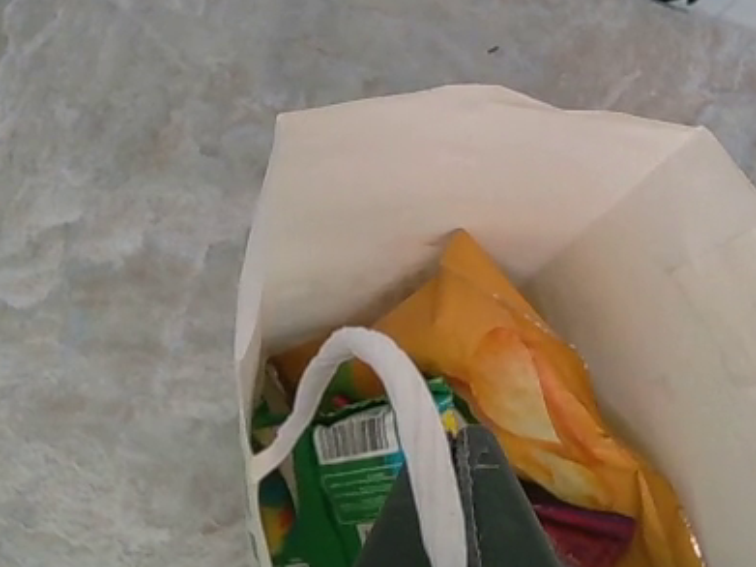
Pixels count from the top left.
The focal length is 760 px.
- how far is the green packet seen at (335, 473) in front of gripper along the direction its pointing
A: 66 cm
B: 39 cm
C: 23 cm
D: 13 cm
- D
- How far in front of the end effector tip, along its axis, is the orange packet seen at (534, 405)?
A: 27 cm
B: 13 cm
C: 113 cm
D: 55 cm
- B
- Vertically, in the tool's frame, how far is it from the tool tip's line to the green packet seen at (335, 473)?
A: down by 14 cm
B: up by 14 cm
- A
